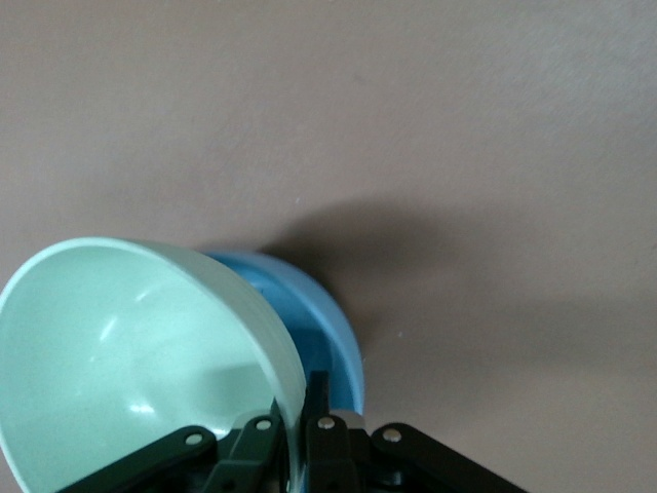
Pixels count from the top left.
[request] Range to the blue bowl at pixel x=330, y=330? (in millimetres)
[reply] approx. 175 millimetres
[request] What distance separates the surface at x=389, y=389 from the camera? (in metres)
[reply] approx. 0.217 metres
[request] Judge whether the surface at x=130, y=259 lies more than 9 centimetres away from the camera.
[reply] yes
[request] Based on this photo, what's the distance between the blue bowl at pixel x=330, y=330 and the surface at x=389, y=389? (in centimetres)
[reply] approx. 6.8 centimetres
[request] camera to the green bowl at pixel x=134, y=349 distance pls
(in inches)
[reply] approx. 7.1 inches
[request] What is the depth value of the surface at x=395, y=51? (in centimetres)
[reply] approx. 17.9 centimetres
